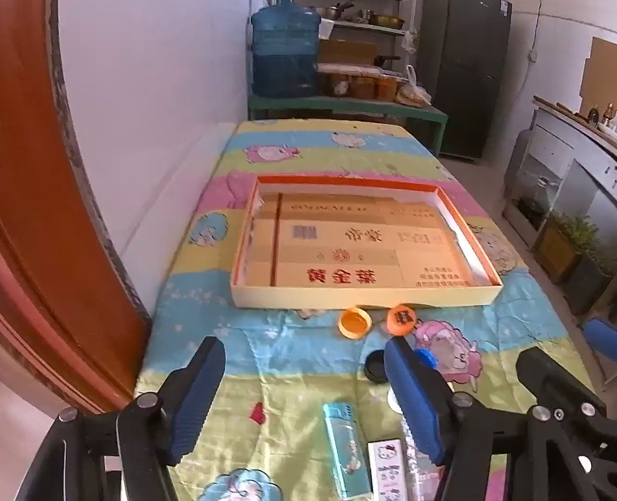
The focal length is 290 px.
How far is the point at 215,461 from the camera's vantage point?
17.2 centimetres

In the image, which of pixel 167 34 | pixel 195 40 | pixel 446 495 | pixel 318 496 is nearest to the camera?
pixel 446 495

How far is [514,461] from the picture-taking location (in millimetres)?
51

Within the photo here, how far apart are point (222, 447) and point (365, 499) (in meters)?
0.117

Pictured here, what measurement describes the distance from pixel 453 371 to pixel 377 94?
1.149 metres

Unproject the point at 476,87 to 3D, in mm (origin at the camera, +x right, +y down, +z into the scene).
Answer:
(1262, -1248, 1689)

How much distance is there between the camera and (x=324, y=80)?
3.417 feet

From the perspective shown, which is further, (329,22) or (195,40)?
(329,22)

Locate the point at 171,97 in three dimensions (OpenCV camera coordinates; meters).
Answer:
(-0.177, -0.202, 0.315)

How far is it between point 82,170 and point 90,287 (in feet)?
0.301

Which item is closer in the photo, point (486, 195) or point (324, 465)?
point (324, 465)

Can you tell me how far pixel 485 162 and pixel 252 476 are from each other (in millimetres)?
2689

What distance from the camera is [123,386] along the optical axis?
21.2 cm

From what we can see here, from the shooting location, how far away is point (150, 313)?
27.7cm

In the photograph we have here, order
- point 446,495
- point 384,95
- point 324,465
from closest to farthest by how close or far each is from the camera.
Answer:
1. point 446,495
2. point 324,465
3. point 384,95

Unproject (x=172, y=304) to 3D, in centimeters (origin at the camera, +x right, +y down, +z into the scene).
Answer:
(-14.6, 5.6, 28.6)

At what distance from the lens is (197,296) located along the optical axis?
0.969 feet

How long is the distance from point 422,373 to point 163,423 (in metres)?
0.082

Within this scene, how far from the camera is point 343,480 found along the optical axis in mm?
162

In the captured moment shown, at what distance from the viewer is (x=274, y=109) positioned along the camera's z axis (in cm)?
110.1

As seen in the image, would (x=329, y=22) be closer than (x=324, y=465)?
No

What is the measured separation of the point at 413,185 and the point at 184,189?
1.167ft

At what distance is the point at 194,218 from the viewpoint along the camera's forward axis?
41.0 cm
